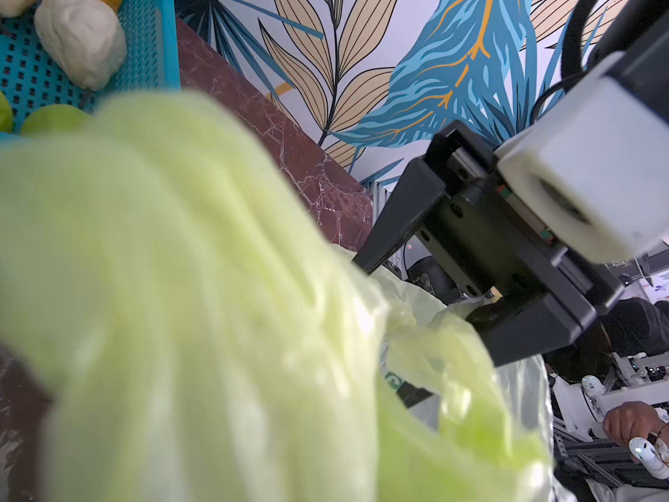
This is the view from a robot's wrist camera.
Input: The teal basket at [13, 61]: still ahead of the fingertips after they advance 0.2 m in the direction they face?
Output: Yes.
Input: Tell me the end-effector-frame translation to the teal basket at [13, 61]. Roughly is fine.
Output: Left: 13 in, then up: 4 in, then forward: 11 in.
